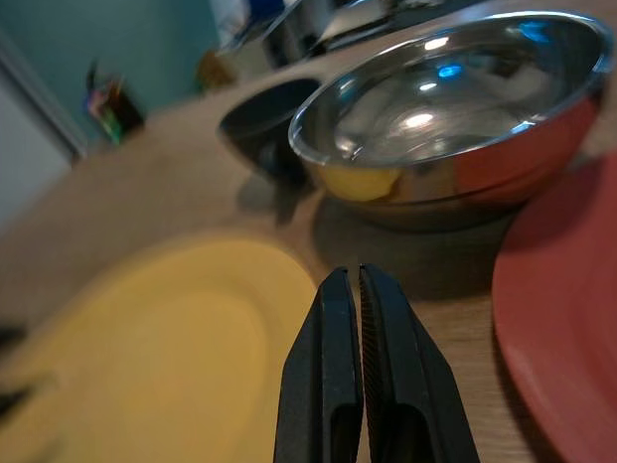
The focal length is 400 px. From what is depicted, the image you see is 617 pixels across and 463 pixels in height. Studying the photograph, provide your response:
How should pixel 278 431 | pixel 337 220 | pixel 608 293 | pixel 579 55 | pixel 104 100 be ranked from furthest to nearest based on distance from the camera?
pixel 104 100 → pixel 337 220 → pixel 579 55 → pixel 608 293 → pixel 278 431

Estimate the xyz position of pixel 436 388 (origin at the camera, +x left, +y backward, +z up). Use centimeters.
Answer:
(-2.2, -7.0, -2.7)

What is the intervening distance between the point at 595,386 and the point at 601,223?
0.078 meters

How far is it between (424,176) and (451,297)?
0.057m

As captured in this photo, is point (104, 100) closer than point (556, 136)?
No

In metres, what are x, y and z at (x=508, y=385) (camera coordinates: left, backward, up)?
(-0.074, -0.150, -0.057)

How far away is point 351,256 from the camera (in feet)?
0.781

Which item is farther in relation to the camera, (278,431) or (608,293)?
(608,293)

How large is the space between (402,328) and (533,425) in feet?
0.310

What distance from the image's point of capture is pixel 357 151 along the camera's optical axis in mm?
278

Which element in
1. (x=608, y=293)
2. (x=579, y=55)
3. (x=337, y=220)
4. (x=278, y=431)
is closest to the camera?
(x=278, y=431)

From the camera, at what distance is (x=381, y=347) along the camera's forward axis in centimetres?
7.7

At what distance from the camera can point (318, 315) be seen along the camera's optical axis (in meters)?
0.085

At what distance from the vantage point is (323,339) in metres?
0.077

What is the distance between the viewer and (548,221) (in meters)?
0.185

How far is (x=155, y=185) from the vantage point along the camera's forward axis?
46.4 centimetres

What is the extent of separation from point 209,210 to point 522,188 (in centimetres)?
25.6

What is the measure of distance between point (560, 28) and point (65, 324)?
356 millimetres

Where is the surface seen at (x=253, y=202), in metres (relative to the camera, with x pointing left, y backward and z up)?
(0.046, -0.337, 0.025)

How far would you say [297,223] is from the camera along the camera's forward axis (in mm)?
287

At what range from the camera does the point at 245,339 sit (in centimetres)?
21.3

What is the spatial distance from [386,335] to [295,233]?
0.203 metres

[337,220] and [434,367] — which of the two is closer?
[434,367]
